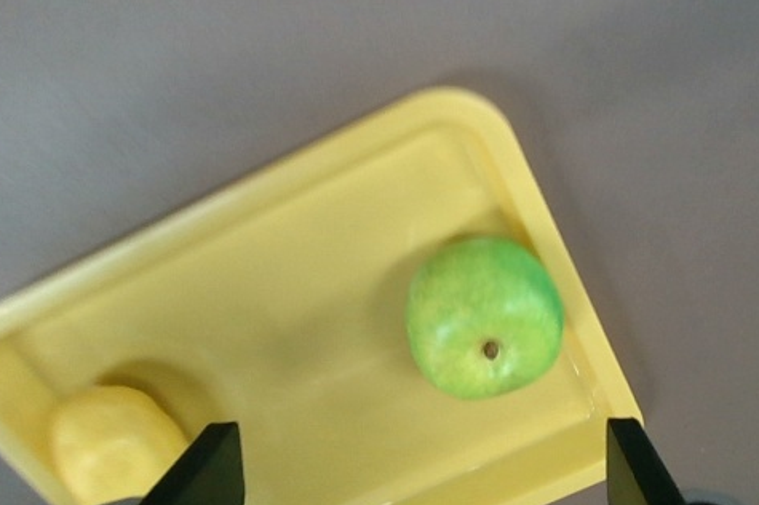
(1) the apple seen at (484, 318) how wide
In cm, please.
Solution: 8.1
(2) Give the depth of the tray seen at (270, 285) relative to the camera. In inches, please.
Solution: 13.7
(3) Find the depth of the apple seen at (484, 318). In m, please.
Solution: 0.307
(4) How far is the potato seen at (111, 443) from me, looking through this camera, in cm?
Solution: 32.4
